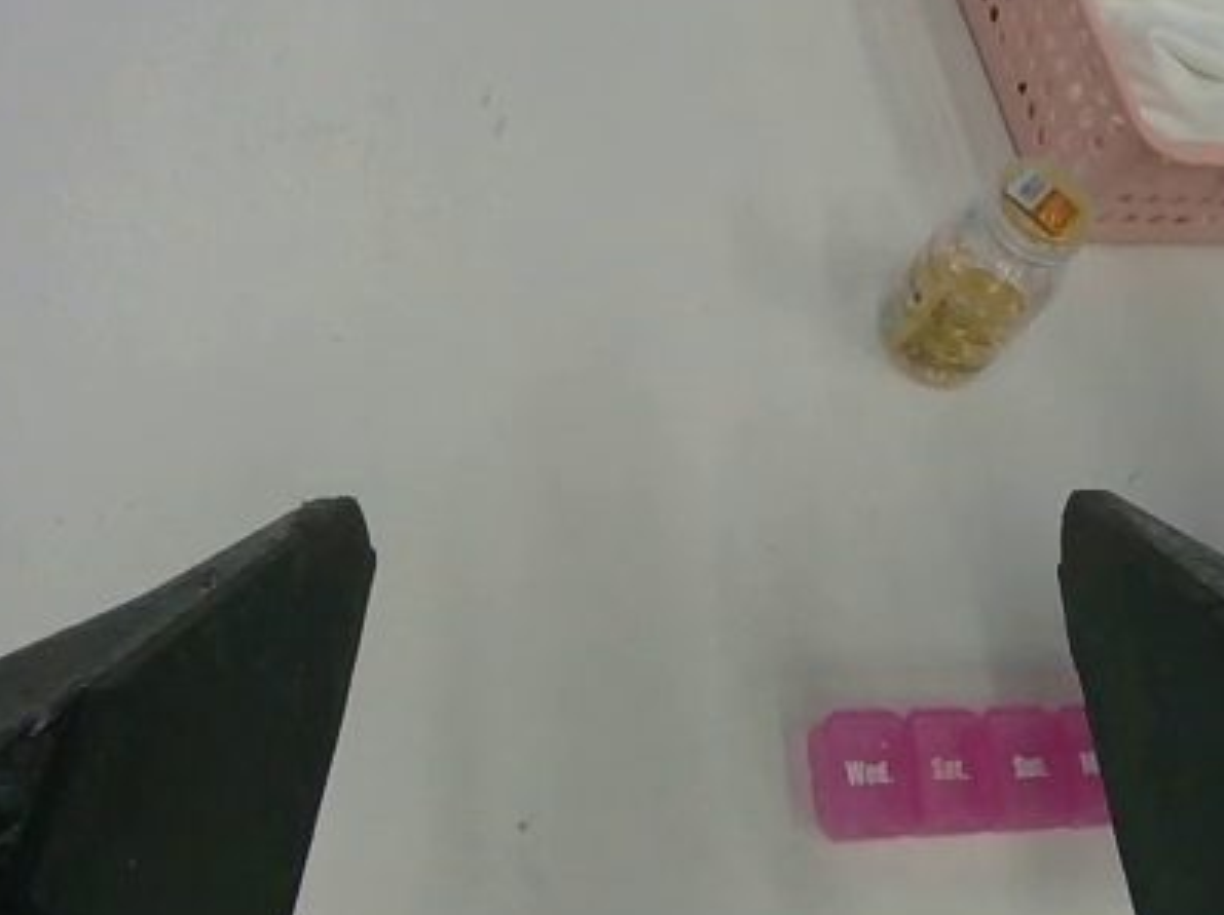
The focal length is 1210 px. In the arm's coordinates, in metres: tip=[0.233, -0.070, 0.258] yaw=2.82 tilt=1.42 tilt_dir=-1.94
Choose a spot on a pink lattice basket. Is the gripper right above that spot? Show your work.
Pink lattice basket: at (1068, 106)
Spot straight below the gripper: (472, 845)
Offset right in the picture ≈ 0.221 m
Offset up in the picture ≈ 0.304 m
Picture right, in the arm's axes = (cos(yaw), sin(yaw)) = (cos(2.82), sin(2.82)) = (-0.949, 0.316)
Picture up, in the arm's axes = (-sin(yaw), cos(yaw)) = (-0.316, -0.949)
Move = offset right × picture right + offset up × picture up = 0.221 × (-0.949, 0.316) + 0.304 × (-0.316, -0.949) = (-0.306, -0.219) m
New position = tip + move = (0.233, -0.070) + (-0.306, -0.219) = (-0.073, -0.289) m
Length of the move = √((-0.306)² + (-0.219)²) = 0.376 m
Lined up (within 0.02 m)? 0.376 ≥ 0.02, so no
